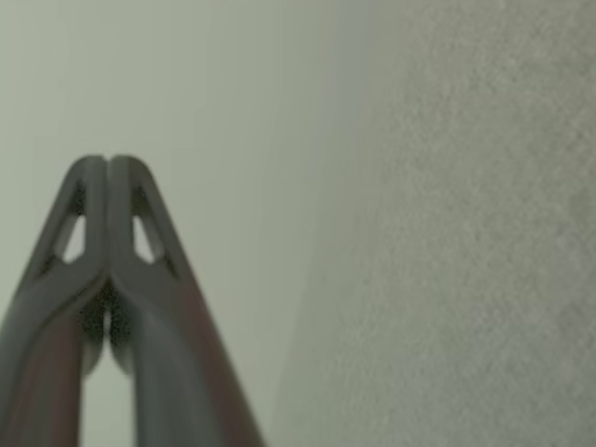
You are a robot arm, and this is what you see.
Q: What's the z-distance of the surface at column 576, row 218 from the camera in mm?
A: 224
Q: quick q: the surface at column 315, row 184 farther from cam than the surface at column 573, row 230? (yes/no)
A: Yes.
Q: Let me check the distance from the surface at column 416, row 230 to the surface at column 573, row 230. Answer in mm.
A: 113
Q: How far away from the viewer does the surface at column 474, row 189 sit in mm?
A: 281
